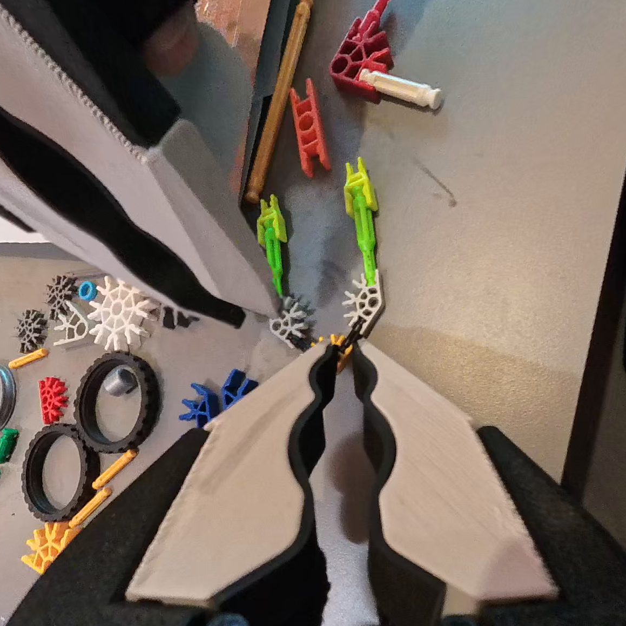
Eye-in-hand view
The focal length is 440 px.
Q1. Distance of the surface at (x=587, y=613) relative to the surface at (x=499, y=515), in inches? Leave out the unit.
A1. 0.7

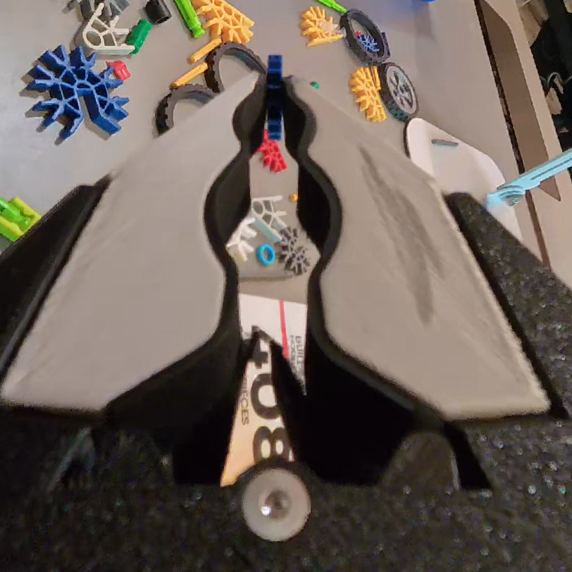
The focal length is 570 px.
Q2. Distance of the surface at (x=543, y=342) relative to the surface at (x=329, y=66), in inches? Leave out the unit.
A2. 11.9

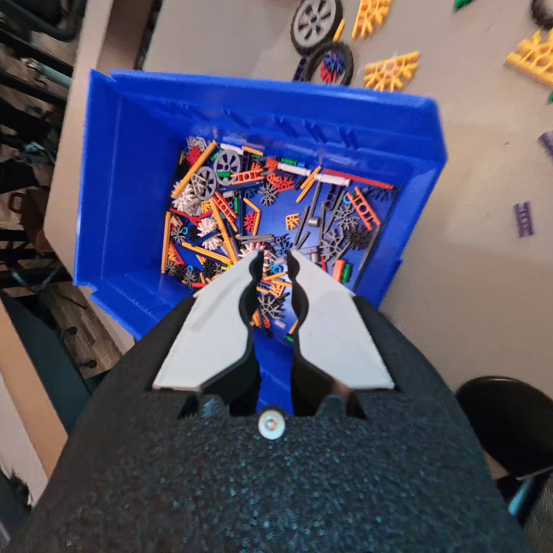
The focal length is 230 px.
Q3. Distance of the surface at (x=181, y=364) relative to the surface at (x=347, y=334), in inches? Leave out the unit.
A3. 2.1

